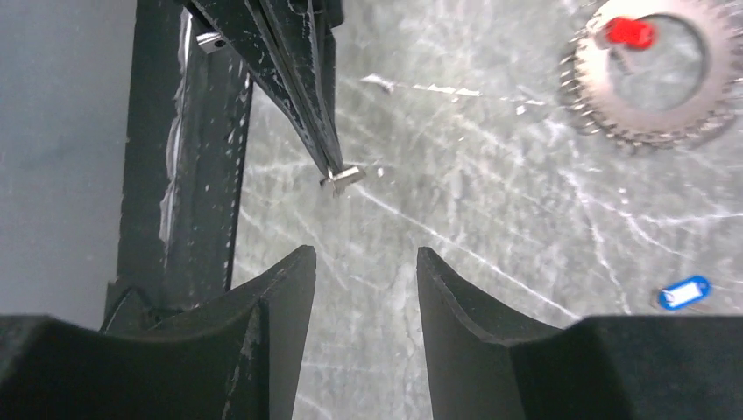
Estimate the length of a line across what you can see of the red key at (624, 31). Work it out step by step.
Real span ≈ 4.6 cm
Edges: (605, 27), (655, 38)
Span in the image = √((655 - 605)² + (38 - 27)²) = 51 px
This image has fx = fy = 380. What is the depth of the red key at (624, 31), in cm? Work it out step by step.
Distance = focal length × real span / span in the image = 380 × 4.6 / 51 = 34.3 cm
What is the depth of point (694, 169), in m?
0.349
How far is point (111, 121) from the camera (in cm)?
37.3
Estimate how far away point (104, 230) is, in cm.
38.3
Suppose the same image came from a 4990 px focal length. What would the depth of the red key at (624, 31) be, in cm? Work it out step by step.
Distance = focal length × real span / span in the image = 4990 × 4.6 / 51 = 450.1 cm
